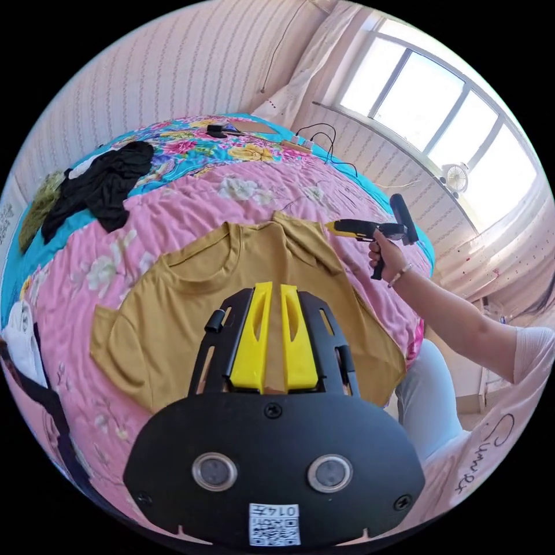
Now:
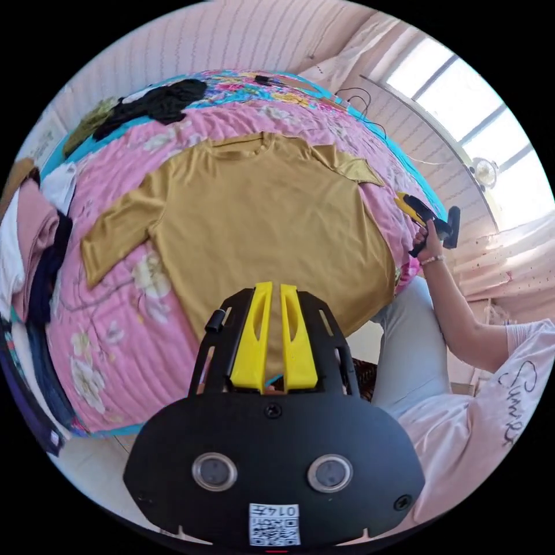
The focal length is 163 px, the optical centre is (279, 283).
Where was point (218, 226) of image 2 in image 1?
hidden
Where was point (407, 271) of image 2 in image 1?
[413, 349]
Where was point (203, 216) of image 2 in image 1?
hidden
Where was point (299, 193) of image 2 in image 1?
hidden
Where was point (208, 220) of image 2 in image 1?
hidden
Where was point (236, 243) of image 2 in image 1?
hidden
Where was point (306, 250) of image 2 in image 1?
hidden
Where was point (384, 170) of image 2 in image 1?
hidden
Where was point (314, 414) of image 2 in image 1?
on the gripper
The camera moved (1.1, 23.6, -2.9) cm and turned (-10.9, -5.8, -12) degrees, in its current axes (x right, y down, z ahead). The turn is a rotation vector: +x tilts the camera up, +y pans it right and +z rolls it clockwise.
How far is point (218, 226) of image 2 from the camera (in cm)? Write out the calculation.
In image 1: hidden, so can't triangulate
Estimated depth ≈ 25.6 cm
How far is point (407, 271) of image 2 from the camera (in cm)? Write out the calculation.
In image 1: (413, 349)
Lens distortion: too large to triangulate
Estimated depth ≈ 37.7 cm
